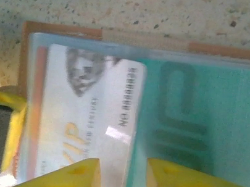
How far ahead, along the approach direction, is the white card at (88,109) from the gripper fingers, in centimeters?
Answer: 2.5 cm.
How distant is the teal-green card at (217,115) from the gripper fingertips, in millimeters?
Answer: 41 mm.
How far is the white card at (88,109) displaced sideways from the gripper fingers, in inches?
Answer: Close to 0.6 in left.
